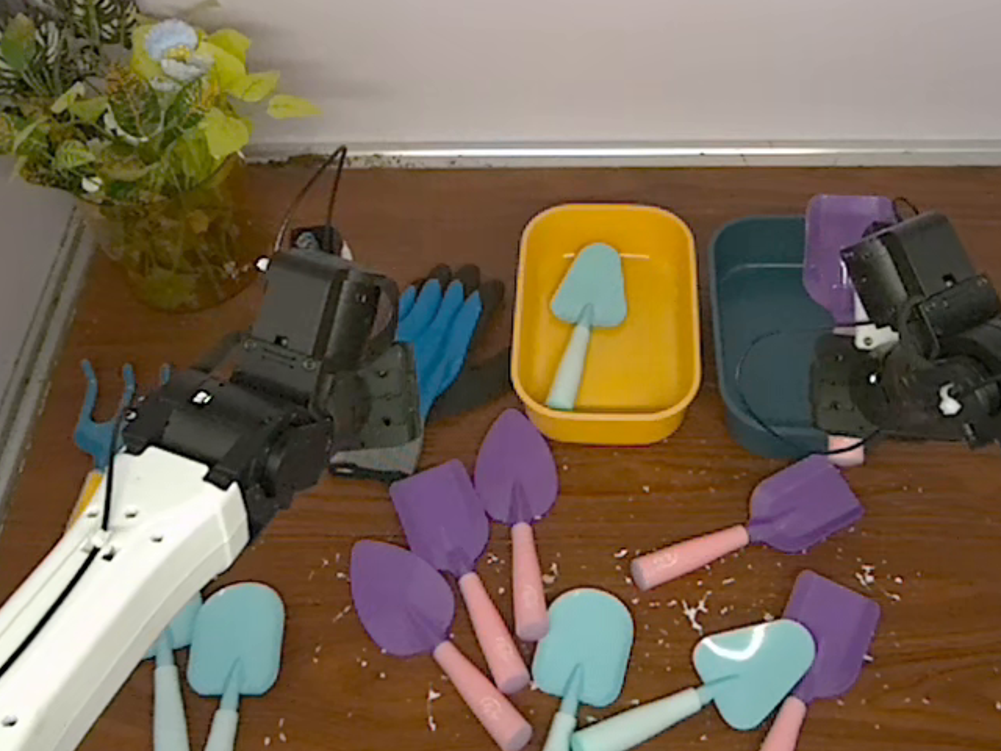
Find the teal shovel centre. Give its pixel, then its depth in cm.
(582, 646), 88.4 cm
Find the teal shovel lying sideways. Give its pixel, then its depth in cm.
(743, 671), 87.5 cm
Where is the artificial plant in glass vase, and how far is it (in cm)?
(136, 110), 99.6 cm
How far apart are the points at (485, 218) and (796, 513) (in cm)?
39.8
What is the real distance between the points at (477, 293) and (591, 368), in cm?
13.4
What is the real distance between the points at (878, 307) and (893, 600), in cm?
36.0
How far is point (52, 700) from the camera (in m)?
0.45
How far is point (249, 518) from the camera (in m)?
0.56
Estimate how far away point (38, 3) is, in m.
1.08
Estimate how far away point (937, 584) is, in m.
0.92
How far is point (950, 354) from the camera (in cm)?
60.1
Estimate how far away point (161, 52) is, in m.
0.97
